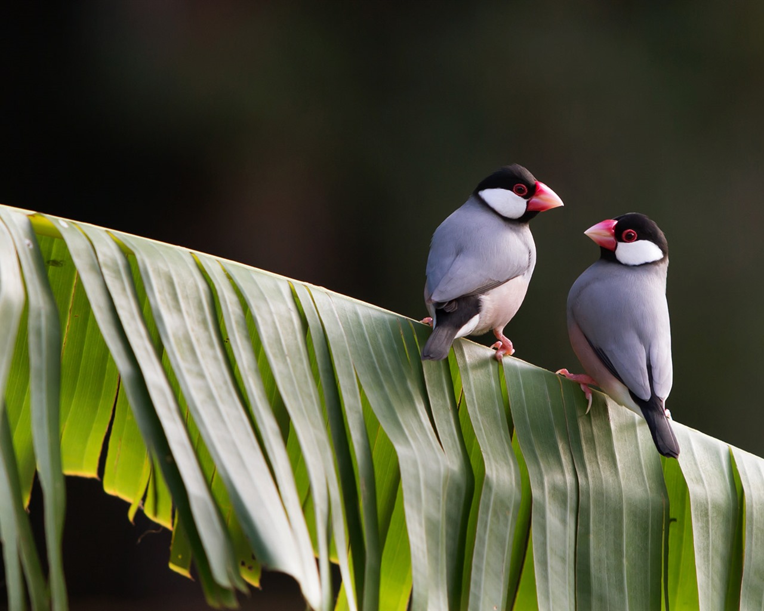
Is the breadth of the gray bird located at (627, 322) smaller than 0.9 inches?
No
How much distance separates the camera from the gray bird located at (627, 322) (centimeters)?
About 60.2 centimeters
